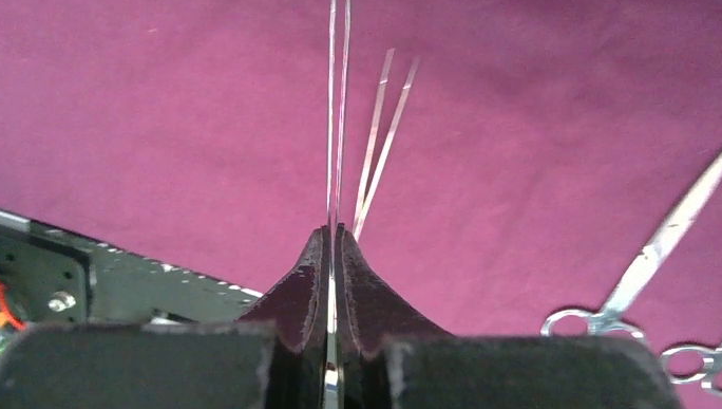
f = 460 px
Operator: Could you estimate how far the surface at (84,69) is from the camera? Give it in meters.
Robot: 0.223 m
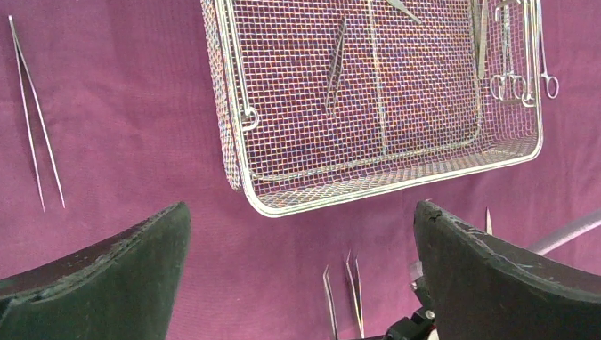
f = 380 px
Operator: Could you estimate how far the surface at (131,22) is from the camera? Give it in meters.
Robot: 0.288 m
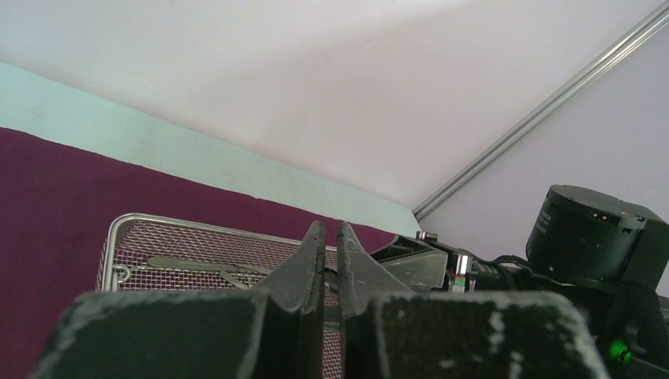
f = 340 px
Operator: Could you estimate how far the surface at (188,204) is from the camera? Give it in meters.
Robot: 0.471 m
